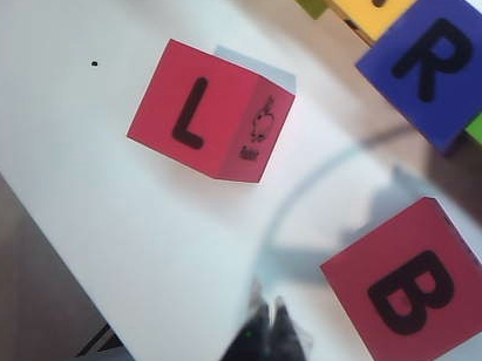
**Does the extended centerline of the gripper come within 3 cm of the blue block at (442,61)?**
No

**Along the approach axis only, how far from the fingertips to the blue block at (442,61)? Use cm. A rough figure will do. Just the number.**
13

